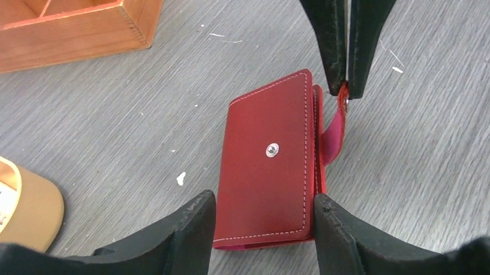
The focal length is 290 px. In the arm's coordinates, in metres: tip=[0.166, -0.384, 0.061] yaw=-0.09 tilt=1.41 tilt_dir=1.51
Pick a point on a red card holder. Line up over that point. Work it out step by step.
Red card holder: pixel (271, 178)
Spot straight below the gripper: (267, 206)
Offset right in the image ≈ 0.003 m
Offset up in the image ≈ 0.016 m
Image right, in the arm's axes = (cos(yaw), sin(yaw)) = (cos(-0.09), sin(-0.09)) = (0.996, -0.090)
Image up, in the arm's axes = (-sin(yaw), cos(yaw)) = (0.090, 0.996)
Move = offset right * image right + offset up * image up = 0.003 * (0.996, -0.090) + 0.016 * (0.090, 0.996) = (0.004, 0.016) m
New position = tip + move = (0.166, -0.384) + (0.004, 0.016) = (0.170, -0.368) m
Distance to move = sqrt(0.004^2 + 0.016^2) = 0.016 m
Already lined up (within 0.02 m)? 0.016 < 0.02, so yes
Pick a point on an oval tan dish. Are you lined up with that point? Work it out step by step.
Oval tan dish: pixel (23, 200)
Spot straight below the gripper: (267, 206)
Offset right in the image ≈ -0.159 m
Offset up in the image ≈ 0.014 m
Image right, in the arm's axes = (cos(yaw), sin(yaw)) = (cos(-0.09), sin(-0.09)) = (0.996, -0.090)
Image up, in the arm's axes = (-sin(yaw), cos(yaw)) = (0.090, 0.996)
Move = offset right * image right + offset up * image up = -0.159 * (0.996, -0.090) + 0.014 * (0.090, 0.996) = (-0.157, 0.028) m
New position = tip + move = (0.166, -0.384) + (-0.157, 0.028) = (0.009, -0.356) m
Distance to move = sqrt((-0.157)^2 + 0.028^2) = 0.159 m
Lined up (within 0.02 m)? 0.159 >= 0.02, so no
